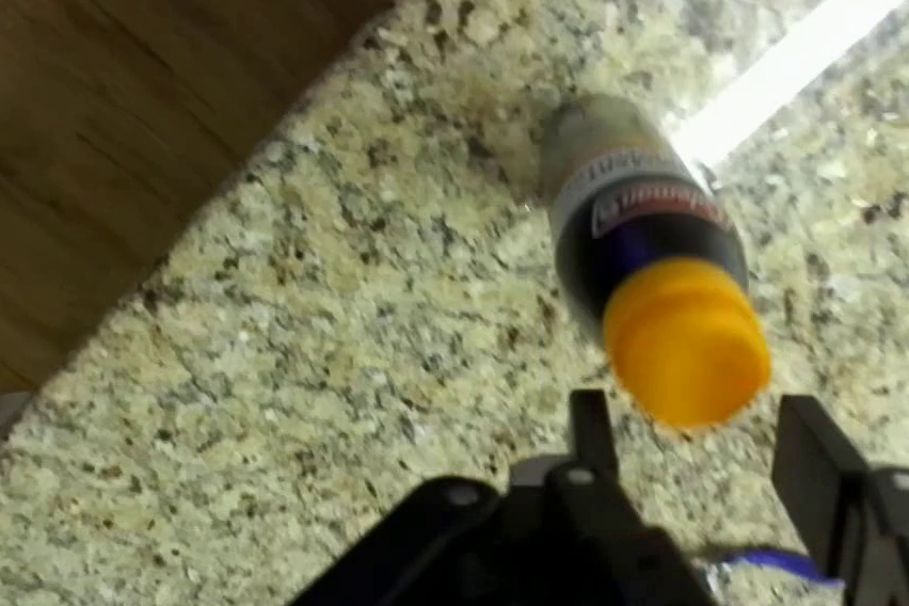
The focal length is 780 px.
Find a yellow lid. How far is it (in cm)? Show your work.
Position in the image: (686, 348)
Endpoints: (647, 267), (723, 419)
Apparent size = √((723 - 647)² + (419 - 267)²) = 170 px
True size ≈ 3.8 cm
Distance = focal length · true size / apparent size = 780 · 3.8 / 170 = 17.4 cm
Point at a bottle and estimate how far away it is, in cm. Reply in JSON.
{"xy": [643, 236], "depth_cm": 19.5}
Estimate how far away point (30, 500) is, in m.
0.405
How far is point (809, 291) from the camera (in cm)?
37.3
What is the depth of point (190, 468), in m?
0.400
